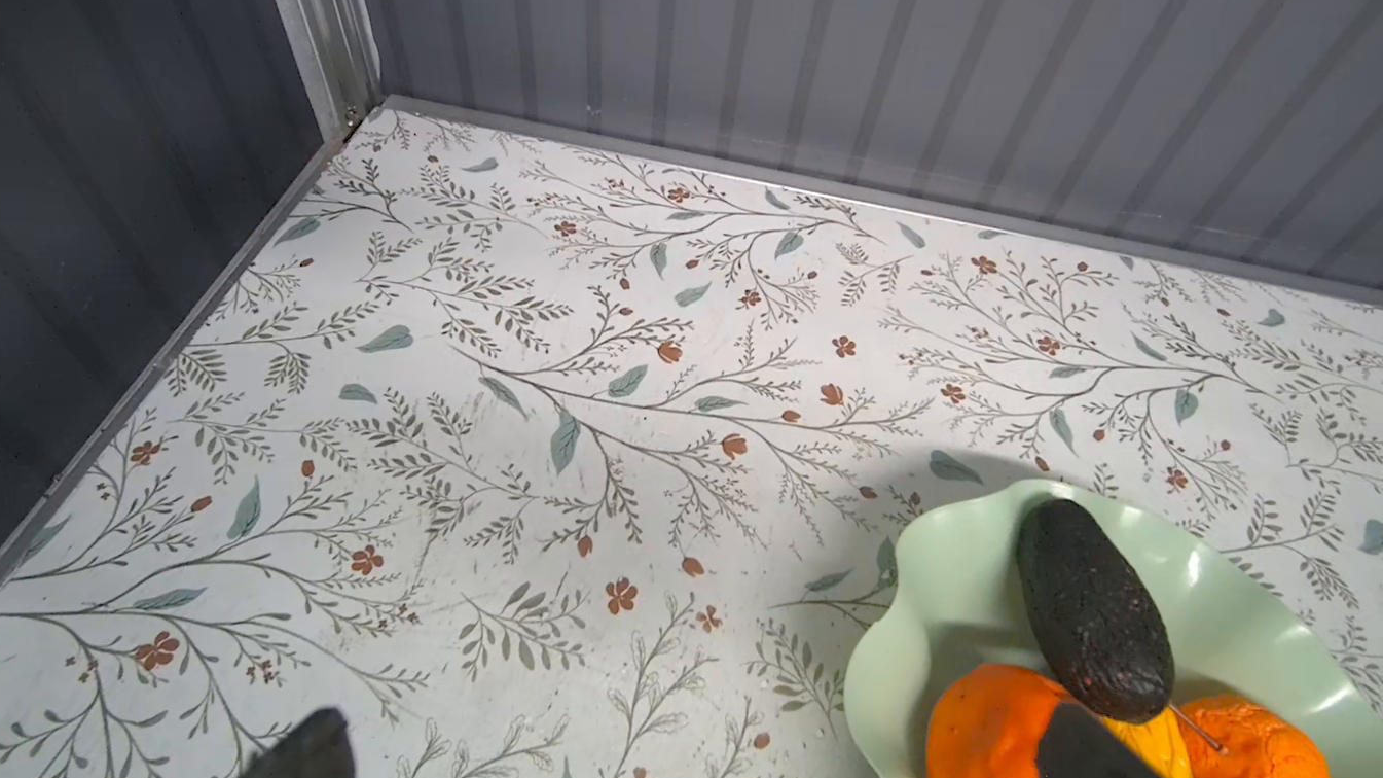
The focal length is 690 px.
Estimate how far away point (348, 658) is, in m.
0.318
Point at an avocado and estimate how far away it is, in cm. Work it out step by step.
Pixel: (1093, 612)
Endpoints: (1037, 638), (1144, 588)
Apparent size = sqrt((1144 - 1037)^2 + (638 - 588)^2) = 118 px
Physical size: about 4.8 cm
Distance = focal length * physical size / apparent size = 690 * 4.8 / 118 = 28.1 cm
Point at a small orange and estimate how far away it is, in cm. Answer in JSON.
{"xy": [1271, 775], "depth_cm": 27.3}
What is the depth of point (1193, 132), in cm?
51.7
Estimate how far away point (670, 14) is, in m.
0.522
